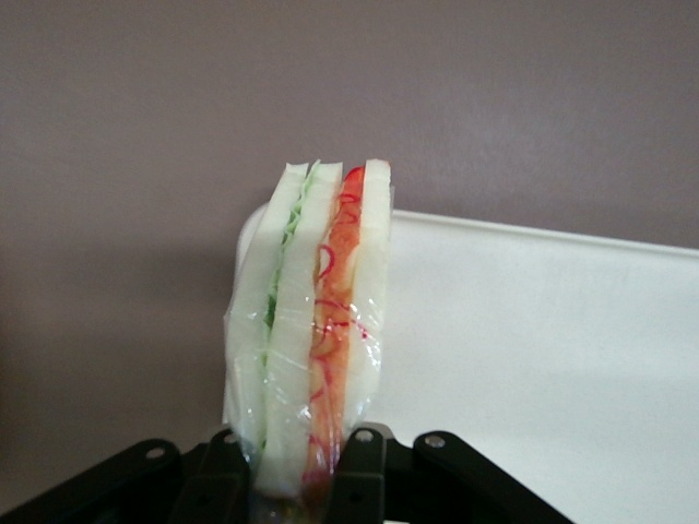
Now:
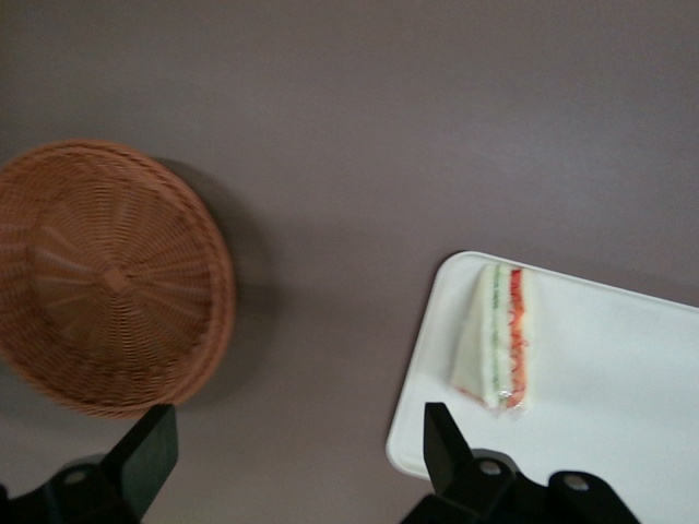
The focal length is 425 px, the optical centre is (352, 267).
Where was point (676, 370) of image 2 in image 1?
[660, 360]
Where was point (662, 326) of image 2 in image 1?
[626, 291]
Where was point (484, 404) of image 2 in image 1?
hidden
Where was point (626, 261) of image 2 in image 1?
[552, 192]
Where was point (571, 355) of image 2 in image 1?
[493, 357]
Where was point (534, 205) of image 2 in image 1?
[393, 119]
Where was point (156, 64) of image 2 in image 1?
out of view
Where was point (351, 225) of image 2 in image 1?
[108, 188]
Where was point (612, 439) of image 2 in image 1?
[579, 487]
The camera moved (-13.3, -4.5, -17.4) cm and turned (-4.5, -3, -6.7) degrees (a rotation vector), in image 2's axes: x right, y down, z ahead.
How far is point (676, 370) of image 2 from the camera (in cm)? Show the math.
Match in image 1: (660, 360)
Lens distortion: small
Without the rotation = (660, 360) rotated by (4.5, 3, 6.7) degrees = (678, 366)
Shift in y = 366 − 370 = -4 px, too small to triangulate
Depth ≈ 43.9 cm
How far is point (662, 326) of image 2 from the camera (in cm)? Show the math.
Match in image 1: (626, 291)
Lens distortion: small
Without the rotation = (626, 291) rotated by (4.5, 3, 6.7) degrees = (654, 292)
Shift in y = 292 − 326 = -34 px
Pixels from centre = 292 − 267 = 25 px
Depth = (focal length × move down − pixels from centre × move ahead) / shift = (425 × (-4.5) − 25 × (-17.4)) / (-34) = (-1912.5 − (-435)) / (-34) = -1477.5 / (-34) = 43.5 cm
